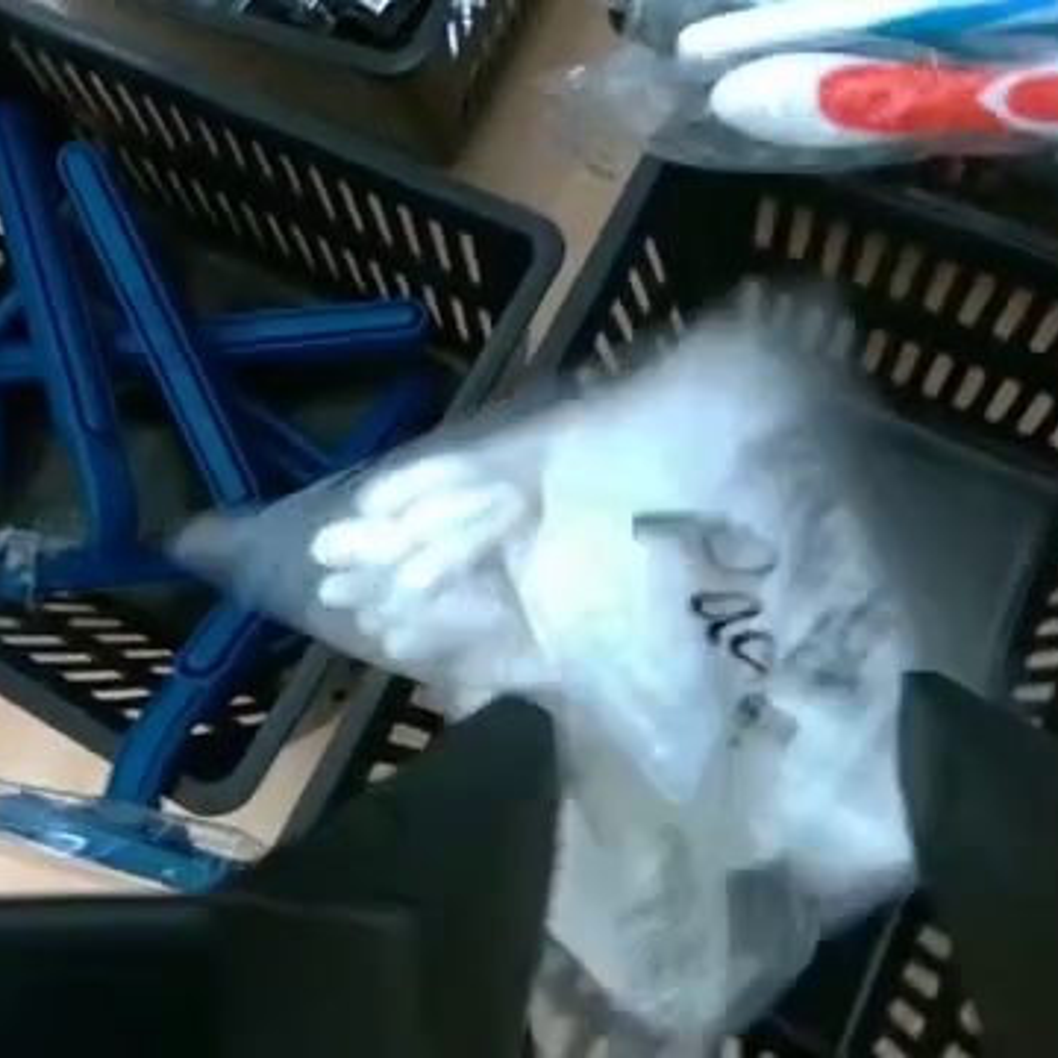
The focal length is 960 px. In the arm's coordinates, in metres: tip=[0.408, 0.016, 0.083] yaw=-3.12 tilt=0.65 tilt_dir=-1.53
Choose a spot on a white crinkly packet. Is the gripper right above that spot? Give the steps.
White crinkly packet: pixel (662, 648)
Spot straight below the gripper: (721, 717)
Offset right in the picture ≈ -0.007 m
Offset up in the picture ≈ 0.008 m
Picture right, in the arm's axes = (cos(yaw), sin(yaw)) = (cos(-3.12), sin(-3.12)) = (-1.000, -0.022)
Picture up, in the arm's axes = (-sin(yaw), cos(yaw)) = (0.022, -1.000)
Move = offset right × picture right + offset up × picture up = -0.007 × (-1.000, -0.022) + 0.008 × (0.022, -1.000) = (0.007, -0.008) m
Goal = tip + move = (0.408, 0.016) + (0.007, -0.008) = (0.415, 0.008) m
Length of the move = √(0.007² + (-0.008)²) = 0.011 m
Lined up (within 0.02 m)? 0.011 < 0.02, so yes
